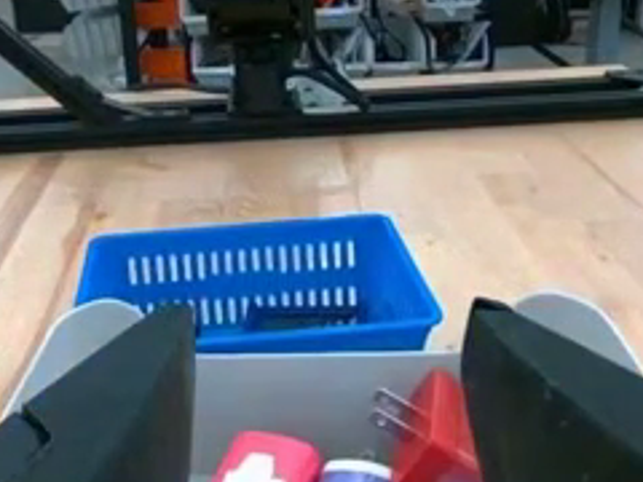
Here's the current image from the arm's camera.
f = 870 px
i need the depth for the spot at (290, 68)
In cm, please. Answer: I'd say 73.1 cm.
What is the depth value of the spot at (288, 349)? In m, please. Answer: I'd say 0.341 m.
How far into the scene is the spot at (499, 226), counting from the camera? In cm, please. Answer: 56.0 cm from the camera.
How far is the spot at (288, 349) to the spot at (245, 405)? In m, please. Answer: About 0.027 m, straight-line.
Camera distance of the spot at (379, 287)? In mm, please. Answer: The spot at (379, 287) sits about 429 mm away.
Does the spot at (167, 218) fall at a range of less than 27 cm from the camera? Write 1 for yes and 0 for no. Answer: 0
